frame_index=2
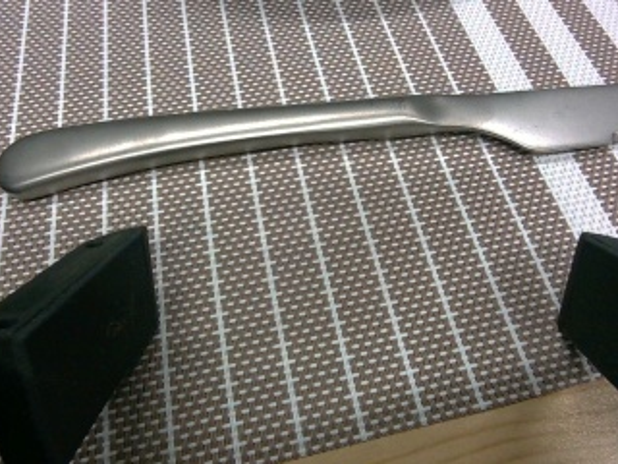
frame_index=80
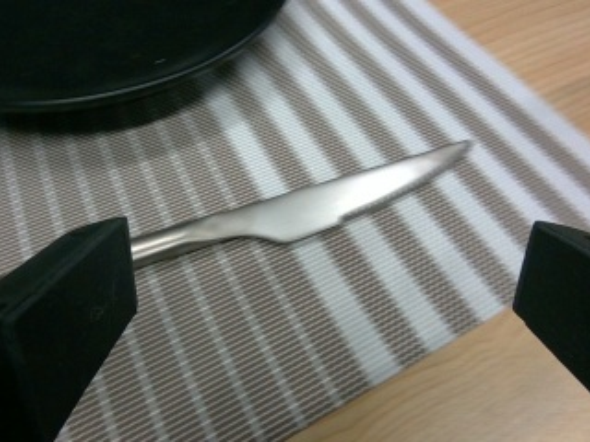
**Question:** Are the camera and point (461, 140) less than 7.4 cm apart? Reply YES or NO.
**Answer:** NO.

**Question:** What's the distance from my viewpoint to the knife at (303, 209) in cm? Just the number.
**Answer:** 15.5

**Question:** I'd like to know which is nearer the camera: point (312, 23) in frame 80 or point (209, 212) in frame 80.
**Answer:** point (209, 212) in frame 80

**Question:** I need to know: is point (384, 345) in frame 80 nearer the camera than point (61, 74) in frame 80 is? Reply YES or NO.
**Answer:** YES.

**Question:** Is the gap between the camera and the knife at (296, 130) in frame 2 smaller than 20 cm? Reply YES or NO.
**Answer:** YES.

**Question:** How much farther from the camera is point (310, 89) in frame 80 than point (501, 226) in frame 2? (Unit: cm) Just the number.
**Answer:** 9.2

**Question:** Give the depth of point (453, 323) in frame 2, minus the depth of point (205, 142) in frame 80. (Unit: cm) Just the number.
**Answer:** -8.1

